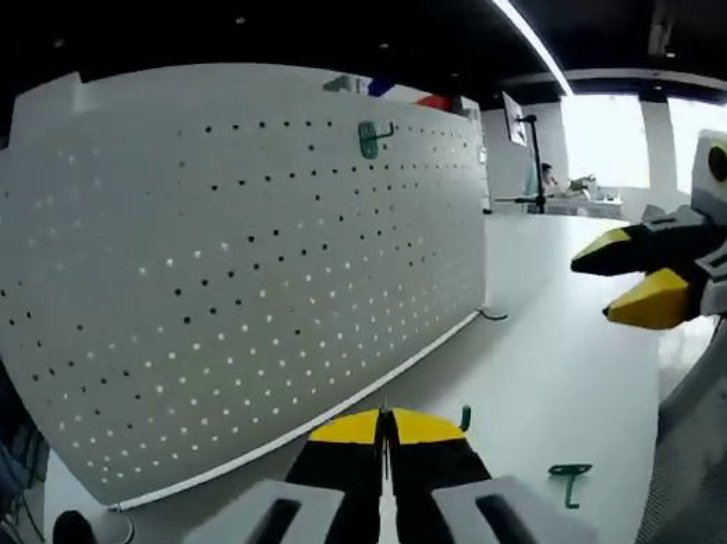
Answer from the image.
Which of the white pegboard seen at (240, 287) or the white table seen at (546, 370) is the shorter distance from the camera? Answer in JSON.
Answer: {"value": "white pegboard"}
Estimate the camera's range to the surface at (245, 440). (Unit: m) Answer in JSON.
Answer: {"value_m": 0.265}
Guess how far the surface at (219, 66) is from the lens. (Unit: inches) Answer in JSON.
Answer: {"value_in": 82.7}
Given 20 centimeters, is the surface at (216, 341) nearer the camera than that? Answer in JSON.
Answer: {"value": false}
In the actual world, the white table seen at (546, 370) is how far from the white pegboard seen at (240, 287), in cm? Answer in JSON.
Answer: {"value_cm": 39.8}
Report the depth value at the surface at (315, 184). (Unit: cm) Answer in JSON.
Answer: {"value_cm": 28.4}
